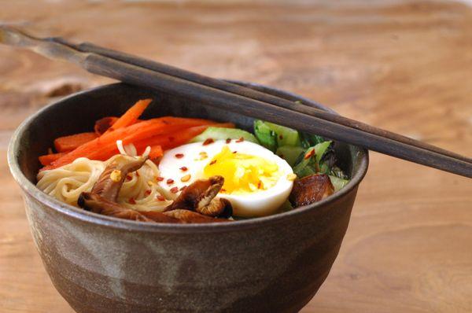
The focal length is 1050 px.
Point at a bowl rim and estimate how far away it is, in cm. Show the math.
Location: (165, 228)
Opposite edges: (14, 178), (354, 187)
Apparent size = √((354 - 14)² + (187 - 178)²) = 340 px
Actual size ≈ 12.4 cm
Depth = focal length · actual size / apparent size = 1050 · 12.4 / 340 = 38.3 cm
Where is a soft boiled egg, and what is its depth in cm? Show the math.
Location: (237, 171)
Opposite edges: (162, 158), (291, 186)
Apparent size = √((291 - 162)² + (186 - 158)²) = 132 px
Actual size ≈ 5.8 cm
Depth = focal length · actual size / apparent size = 1050 · 5.8 / 132 = 46.1 cm
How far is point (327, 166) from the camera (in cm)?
46.2
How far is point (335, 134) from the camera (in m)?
0.434
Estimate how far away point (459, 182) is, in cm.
58.3
